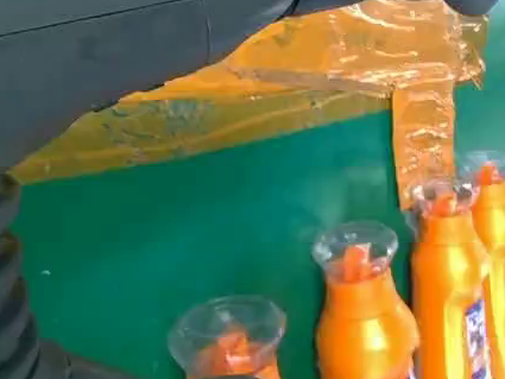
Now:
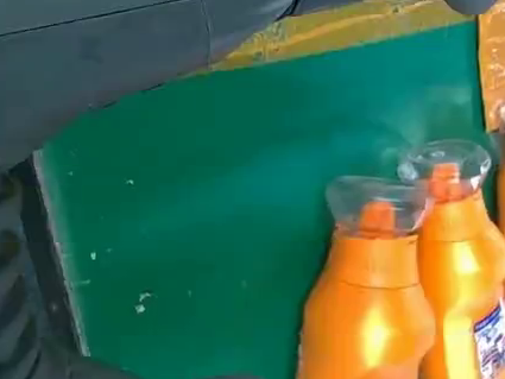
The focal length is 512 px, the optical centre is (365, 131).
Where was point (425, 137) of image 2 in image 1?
[342, 217]
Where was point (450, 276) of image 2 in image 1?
[360, 352]
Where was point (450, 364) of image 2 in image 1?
out of view
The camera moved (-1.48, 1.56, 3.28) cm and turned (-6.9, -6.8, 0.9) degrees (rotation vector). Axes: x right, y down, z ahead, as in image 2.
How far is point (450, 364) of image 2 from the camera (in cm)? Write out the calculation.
In image 1: out of view, so can't triangulate
Estimated depth ≈ 34.8 cm
